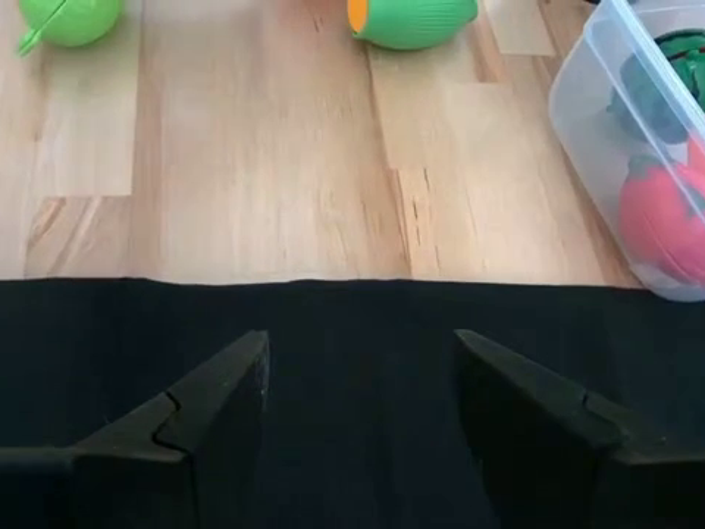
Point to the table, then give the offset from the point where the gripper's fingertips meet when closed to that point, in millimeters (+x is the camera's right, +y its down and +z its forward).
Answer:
(266,160), offset (-51, -76, 148)

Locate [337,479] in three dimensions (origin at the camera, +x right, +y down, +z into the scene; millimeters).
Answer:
(-6, 87, 191)

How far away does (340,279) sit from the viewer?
238 millimetres

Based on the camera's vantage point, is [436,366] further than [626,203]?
No

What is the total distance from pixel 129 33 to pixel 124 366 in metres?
0.20

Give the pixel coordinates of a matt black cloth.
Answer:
(341, 368)

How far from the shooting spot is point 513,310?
244 millimetres

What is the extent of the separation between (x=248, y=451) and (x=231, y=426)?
0.01 metres

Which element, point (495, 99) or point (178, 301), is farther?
point (495, 99)

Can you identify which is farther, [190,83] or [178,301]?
[190,83]

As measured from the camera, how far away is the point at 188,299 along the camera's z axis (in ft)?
0.68

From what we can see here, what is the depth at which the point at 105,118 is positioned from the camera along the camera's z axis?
0.817 feet

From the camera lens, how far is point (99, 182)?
9.20 inches

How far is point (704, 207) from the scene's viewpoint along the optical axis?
222 millimetres

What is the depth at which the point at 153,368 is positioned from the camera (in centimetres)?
18.9

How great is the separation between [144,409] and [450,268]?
0.20m

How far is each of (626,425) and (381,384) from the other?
0.497 feet

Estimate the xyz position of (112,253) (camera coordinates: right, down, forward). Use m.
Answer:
(-0.115, -0.005, 0.220)

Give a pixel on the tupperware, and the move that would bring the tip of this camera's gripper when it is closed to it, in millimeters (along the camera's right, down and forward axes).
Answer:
(589, 147), offset (130, -85, 169)

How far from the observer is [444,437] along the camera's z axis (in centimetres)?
20.9
